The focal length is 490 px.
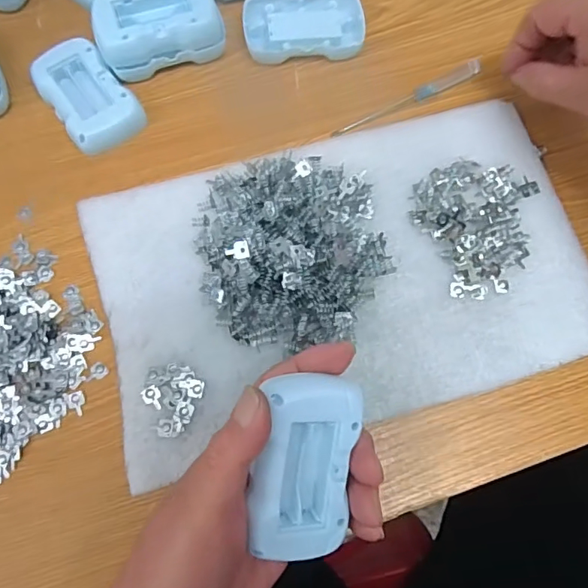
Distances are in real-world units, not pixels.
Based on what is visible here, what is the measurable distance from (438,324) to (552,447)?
96mm

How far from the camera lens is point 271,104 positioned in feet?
1.18

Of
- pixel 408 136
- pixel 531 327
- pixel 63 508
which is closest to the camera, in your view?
pixel 63 508

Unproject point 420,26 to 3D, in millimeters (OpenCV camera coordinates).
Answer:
(98, -207, 380)

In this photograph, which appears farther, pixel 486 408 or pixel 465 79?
pixel 465 79

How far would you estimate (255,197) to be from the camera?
31.2 centimetres

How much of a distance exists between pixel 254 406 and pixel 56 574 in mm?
167

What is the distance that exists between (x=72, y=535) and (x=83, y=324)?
0.393 ft

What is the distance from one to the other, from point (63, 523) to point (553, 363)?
0.987 feet

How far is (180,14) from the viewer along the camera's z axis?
33.8 cm

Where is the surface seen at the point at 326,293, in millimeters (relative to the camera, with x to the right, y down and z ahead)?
(19, 0, 289)

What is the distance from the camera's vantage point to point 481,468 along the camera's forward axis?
289mm

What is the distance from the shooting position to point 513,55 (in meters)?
0.33

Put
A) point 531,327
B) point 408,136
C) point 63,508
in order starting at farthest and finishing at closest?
1. point 408,136
2. point 531,327
3. point 63,508

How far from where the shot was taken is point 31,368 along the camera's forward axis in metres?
0.29

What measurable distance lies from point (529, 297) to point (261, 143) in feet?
0.68

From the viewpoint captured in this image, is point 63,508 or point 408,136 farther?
point 408,136

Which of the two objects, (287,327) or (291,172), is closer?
(287,327)

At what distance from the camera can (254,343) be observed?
293 millimetres

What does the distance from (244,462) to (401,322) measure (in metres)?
0.14

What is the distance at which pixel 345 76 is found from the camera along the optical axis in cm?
36.4

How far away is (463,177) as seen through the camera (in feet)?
1.09

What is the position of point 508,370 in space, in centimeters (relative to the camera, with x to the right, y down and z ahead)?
(12.9, 4.6, 29.9)
